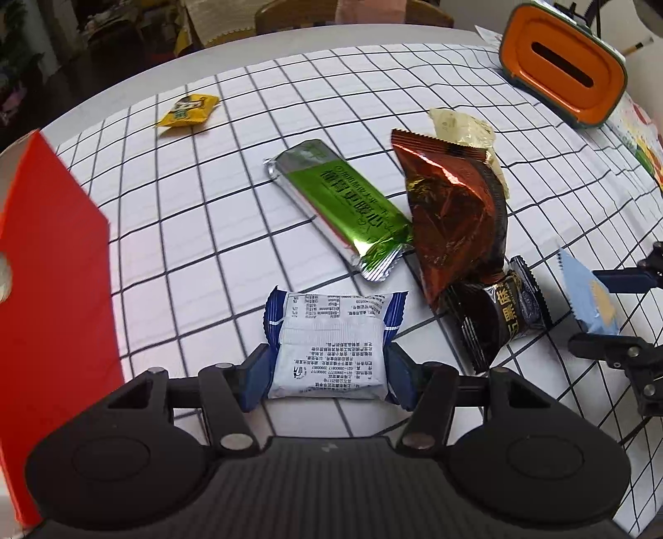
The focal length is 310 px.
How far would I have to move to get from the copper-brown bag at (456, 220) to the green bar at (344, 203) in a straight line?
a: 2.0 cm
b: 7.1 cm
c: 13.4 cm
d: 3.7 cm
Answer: b
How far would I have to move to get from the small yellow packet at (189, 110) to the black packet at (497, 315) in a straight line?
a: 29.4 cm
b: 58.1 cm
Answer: a
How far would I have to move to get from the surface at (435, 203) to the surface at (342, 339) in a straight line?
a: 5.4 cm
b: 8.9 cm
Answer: b
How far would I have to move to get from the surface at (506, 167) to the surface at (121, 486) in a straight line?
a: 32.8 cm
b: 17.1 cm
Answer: a
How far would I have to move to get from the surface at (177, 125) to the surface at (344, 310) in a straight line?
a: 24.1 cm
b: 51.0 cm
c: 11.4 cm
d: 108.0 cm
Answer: a
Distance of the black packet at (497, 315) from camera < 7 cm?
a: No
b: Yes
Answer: a
